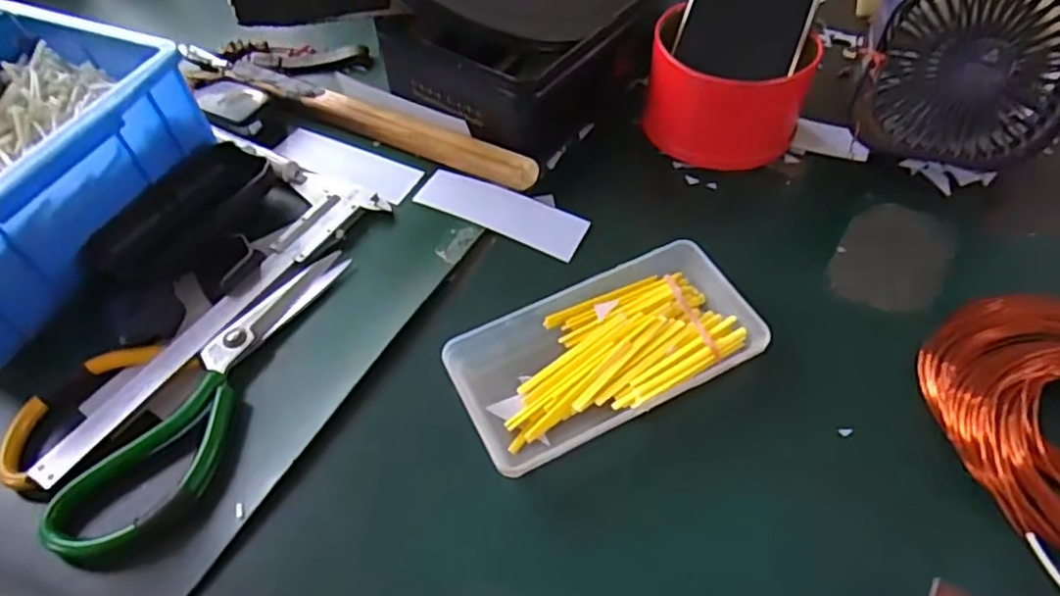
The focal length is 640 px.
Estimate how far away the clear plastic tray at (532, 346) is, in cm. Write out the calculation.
Edges: (469, 419), (733, 286)
Real span ≈ 15.4 cm
Span in the image = √((733 - 469)² + (419 - 286)²) = 296 px
Depth = focal length · real span / span in the image = 640 · 15.4 / 296 = 33.3 cm
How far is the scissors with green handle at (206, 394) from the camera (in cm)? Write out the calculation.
Edges: (53, 553), (350, 262)
Real span ≈ 21.4 cm
Span in the image = √((350 - 53)² + (553 - 262)²) = 416 px
Depth = focal length · real span / span in the image = 640 · 21.4 / 416 = 32.9 cm
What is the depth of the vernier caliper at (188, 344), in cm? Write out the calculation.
Edges: (27, 475), (371, 193)
Real span ≈ 25.5 cm
Span in the image = √((371 - 27)² + (475 - 193)²) = 445 px
Depth = focal length · real span / span in the image = 640 · 25.5 / 445 = 36.7 cm
